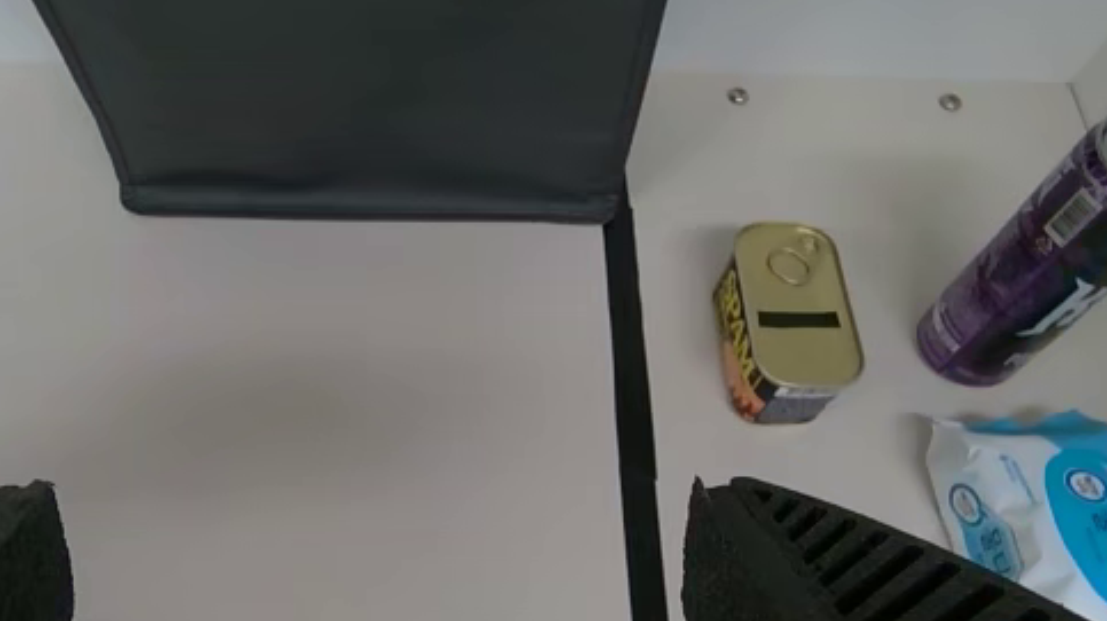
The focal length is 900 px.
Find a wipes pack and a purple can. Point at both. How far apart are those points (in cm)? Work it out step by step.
Wipes pack: at (1043, 505), depth ~ 41.2 cm
Purple can: at (1089, 230), depth ~ 38.5 cm
Offset in the image plane ~ 12.1 cm
Depth offset = 41.2 - 38.5 = 2.7 cm
Total distance = sqrt(offset in the image plane**2 + depth offset**2) = sqrt(12.1**2 + 2.7**2) = 12.4 cm
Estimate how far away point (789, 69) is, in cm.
59.6
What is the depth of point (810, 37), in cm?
57.2
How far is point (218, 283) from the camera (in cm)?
52.0
